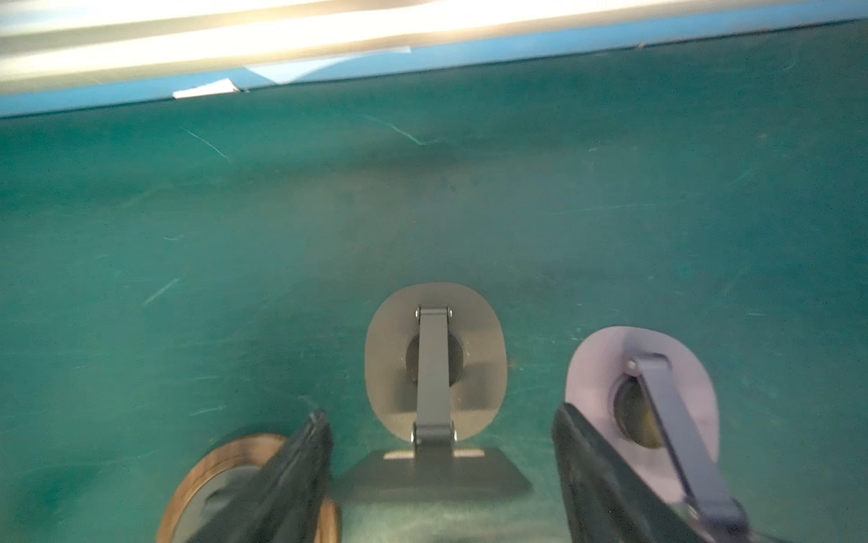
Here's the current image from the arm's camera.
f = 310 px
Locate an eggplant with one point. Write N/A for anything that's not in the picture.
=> N/A
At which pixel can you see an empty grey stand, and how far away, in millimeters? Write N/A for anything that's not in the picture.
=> [434, 376], 148 mm
